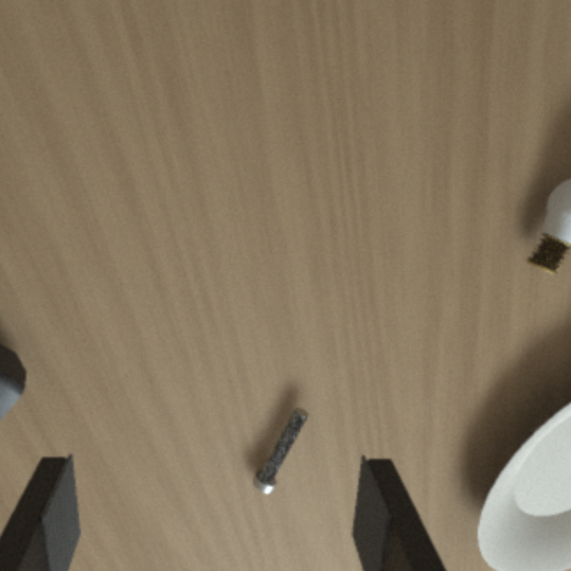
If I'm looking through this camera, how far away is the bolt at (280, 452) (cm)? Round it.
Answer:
~21cm
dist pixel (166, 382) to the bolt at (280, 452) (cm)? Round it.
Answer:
~6cm
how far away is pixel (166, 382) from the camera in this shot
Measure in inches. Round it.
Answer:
~7in
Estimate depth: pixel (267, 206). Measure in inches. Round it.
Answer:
~7in
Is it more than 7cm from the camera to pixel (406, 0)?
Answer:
yes
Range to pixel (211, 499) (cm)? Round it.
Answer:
~21cm
